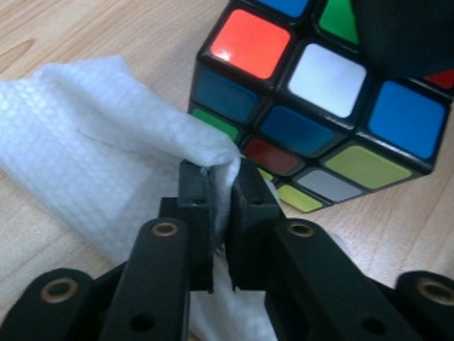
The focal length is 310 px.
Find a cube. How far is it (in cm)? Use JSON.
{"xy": [336, 128], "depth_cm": 6.5}
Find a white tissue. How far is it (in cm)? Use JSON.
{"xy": [88, 139], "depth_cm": 10.3}
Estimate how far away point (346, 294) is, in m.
0.050
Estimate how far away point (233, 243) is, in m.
0.077
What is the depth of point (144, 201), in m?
0.099
